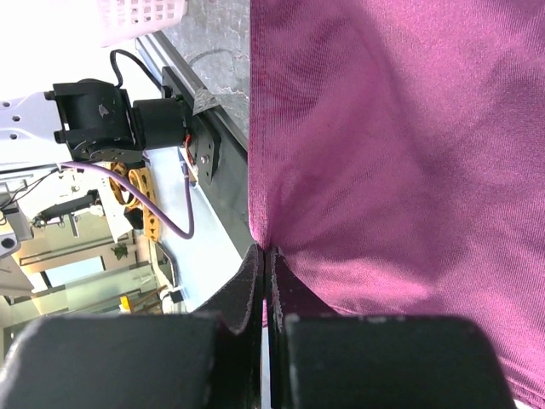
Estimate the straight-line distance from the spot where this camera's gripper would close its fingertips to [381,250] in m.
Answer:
0.056

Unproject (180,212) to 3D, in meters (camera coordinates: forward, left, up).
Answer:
(0.623, 0.170, -0.014)

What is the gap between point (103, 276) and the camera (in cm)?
538.1

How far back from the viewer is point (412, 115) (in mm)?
146

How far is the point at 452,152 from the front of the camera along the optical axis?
13.7cm

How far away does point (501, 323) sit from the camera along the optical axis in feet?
0.449

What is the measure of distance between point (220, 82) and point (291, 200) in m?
0.237

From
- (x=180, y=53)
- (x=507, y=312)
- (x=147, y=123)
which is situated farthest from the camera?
(x=180, y=53)

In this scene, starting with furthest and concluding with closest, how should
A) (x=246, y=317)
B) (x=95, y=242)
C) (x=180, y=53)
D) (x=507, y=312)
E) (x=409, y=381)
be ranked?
(x=95, y=242)
(x=180, y=53)
(x=507, y=312)
(x=246, y=317)
(x=409, y=381)

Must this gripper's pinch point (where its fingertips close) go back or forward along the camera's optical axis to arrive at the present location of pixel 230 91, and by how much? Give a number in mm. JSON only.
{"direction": "forward", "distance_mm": 180}

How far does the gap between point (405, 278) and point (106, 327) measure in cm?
15.1

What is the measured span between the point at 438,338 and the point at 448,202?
0.416 feet

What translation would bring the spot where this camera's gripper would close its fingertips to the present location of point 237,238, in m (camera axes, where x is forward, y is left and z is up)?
(0.240, 0.037, -0.017)

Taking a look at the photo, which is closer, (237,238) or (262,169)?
(262,169)

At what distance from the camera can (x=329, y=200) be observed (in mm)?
158

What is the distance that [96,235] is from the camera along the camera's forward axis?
17.790ft

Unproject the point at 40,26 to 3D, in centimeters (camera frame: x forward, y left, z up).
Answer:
(55.0, 38.5, 29.8)

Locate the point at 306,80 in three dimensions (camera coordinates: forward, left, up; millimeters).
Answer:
(153, -17, 57)

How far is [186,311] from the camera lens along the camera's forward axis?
0.778 metres

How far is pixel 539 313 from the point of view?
125 millimetres

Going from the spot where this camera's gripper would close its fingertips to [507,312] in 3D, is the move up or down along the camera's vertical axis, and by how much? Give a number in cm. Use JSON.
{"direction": "down", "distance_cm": 2.3}

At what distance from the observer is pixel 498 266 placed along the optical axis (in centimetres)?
13.3

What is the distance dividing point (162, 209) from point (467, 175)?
2.378 ft

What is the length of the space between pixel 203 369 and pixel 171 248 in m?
0.774

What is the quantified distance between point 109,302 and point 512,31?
6.055 metres

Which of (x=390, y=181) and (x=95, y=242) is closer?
(x=390, y=181)
